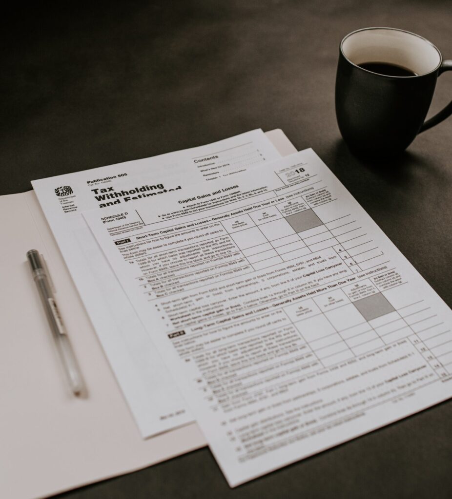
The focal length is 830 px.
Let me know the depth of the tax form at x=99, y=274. 69.2 cm.
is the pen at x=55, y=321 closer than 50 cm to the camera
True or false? False.
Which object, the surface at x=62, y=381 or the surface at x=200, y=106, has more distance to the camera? The surface at x=200, y=106.
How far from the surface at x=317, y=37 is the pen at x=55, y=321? 51.1 cm.
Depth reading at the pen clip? 69.2 cm.
